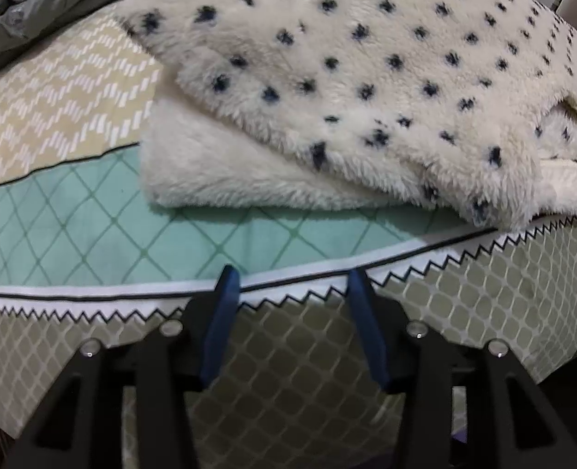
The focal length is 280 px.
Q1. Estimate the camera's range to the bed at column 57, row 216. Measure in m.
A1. 0.128 m.

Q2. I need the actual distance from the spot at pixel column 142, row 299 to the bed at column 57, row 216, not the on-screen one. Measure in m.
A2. 0.080 m.

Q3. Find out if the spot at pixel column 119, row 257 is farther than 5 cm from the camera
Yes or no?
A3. Yes.

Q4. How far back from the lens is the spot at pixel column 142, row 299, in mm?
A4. 117 mm.

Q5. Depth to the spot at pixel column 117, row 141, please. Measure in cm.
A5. 14.5 cm.

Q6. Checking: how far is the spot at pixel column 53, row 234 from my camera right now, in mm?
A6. 124 mm.

